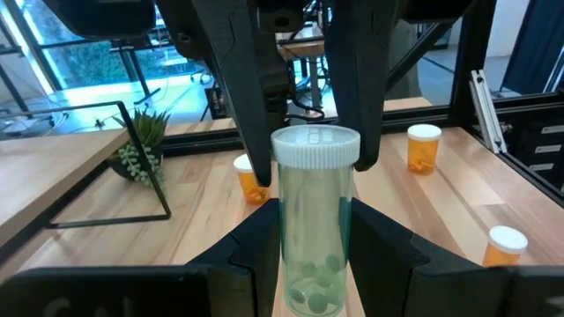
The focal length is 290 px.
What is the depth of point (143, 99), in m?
3.708
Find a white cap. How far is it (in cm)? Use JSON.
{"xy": [314, 146], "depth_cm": 7.4}
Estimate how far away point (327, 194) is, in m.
0.080
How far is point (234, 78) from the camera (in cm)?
8.5
